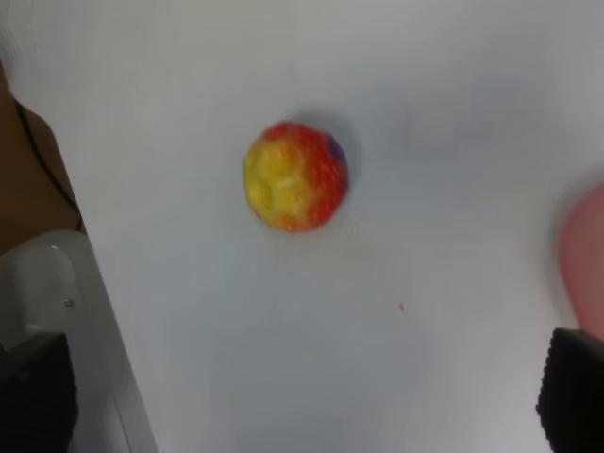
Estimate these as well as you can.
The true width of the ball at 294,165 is 6.4 cm.
